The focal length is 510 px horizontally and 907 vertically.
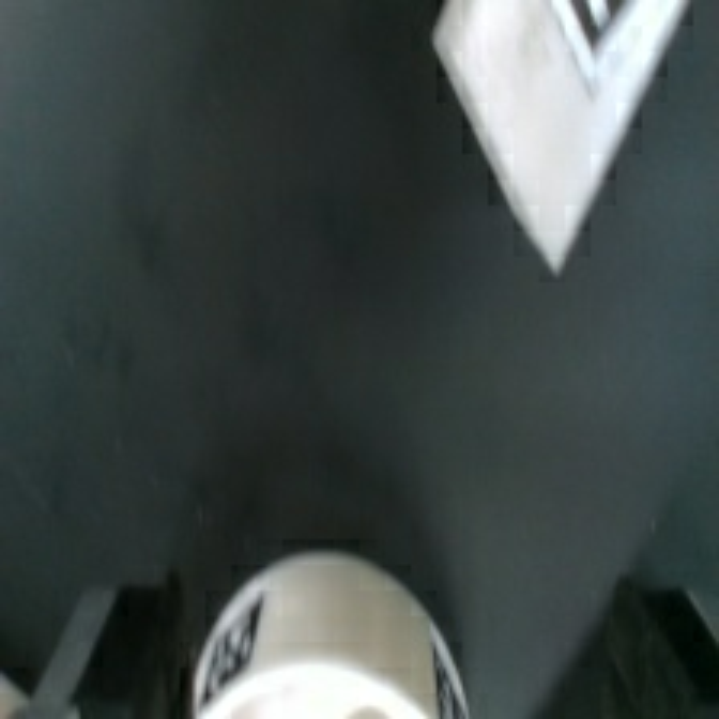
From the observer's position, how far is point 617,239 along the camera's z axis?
14.3 cm

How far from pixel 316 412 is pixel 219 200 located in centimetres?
4.5

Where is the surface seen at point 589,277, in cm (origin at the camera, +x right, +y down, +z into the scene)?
(6.4, -1.2, 14.6)

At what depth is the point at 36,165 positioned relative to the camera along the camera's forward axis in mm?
144

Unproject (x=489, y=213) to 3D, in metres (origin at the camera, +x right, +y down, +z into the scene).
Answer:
(0.035, -0.022, 0.143)

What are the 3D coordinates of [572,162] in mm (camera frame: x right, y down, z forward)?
(43, -22, 104)

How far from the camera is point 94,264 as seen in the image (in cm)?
14.9

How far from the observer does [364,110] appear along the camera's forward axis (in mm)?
138

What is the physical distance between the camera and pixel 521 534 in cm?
16.3

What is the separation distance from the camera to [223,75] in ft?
0.450

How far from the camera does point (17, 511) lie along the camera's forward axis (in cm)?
16.6

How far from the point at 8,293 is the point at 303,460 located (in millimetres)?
92

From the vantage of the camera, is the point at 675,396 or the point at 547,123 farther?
the point at 675,396

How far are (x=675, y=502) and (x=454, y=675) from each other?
76 millimetres

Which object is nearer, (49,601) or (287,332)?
(287,332)

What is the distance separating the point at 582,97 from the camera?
0.102 meters

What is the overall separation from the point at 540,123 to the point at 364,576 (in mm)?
96

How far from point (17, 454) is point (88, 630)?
11.5cm

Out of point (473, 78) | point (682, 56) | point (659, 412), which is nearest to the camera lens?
point (473, 78)

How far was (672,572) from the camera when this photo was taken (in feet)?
0.541

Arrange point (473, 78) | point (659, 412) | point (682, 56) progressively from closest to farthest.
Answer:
point (473, 78) < point (682, 56) < point (659, 412)

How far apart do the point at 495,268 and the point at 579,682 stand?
89 millimetres

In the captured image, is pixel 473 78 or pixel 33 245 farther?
pixel 33 245
